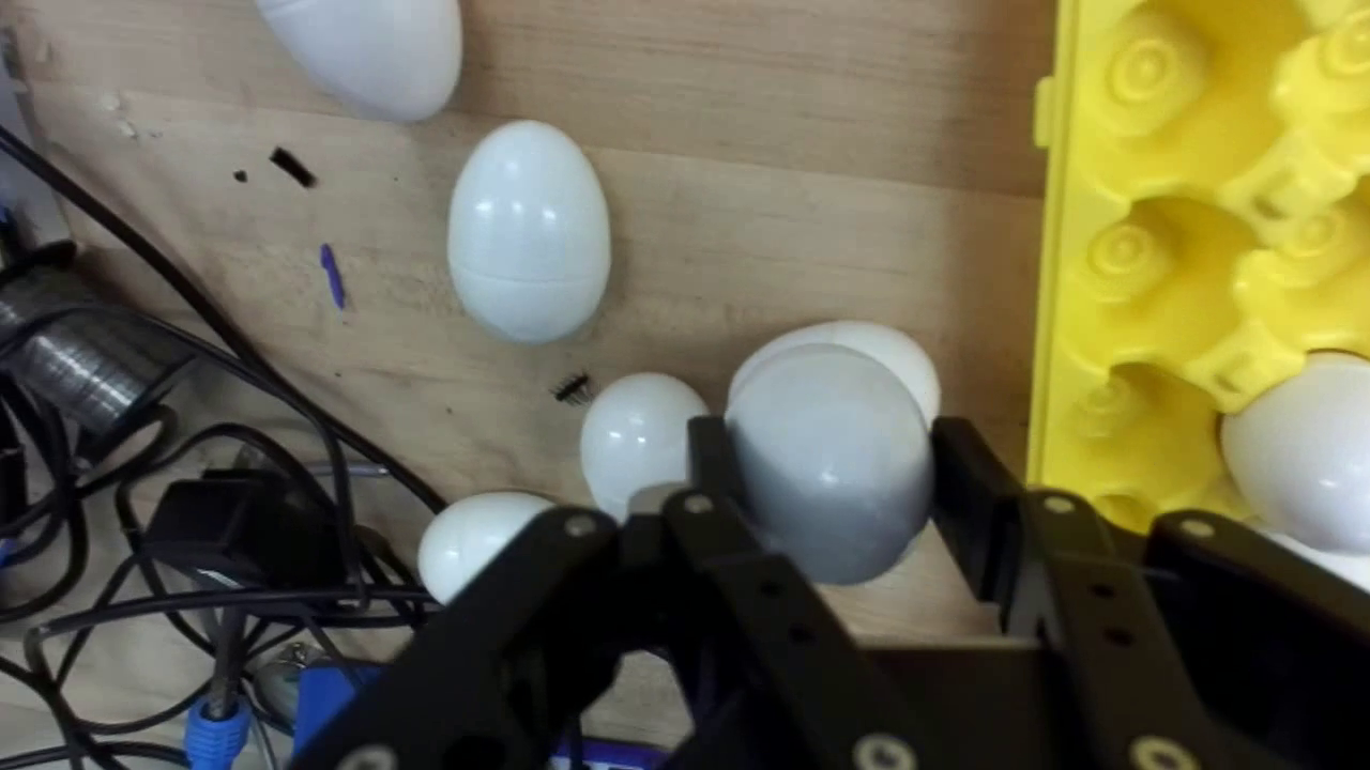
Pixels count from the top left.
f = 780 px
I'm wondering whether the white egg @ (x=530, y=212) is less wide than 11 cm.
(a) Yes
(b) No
(a) Yes
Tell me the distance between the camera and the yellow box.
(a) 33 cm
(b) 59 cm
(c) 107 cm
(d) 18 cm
(d) 18 cm
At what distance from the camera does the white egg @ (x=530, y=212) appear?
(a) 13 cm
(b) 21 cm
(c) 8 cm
(b) 21 cm
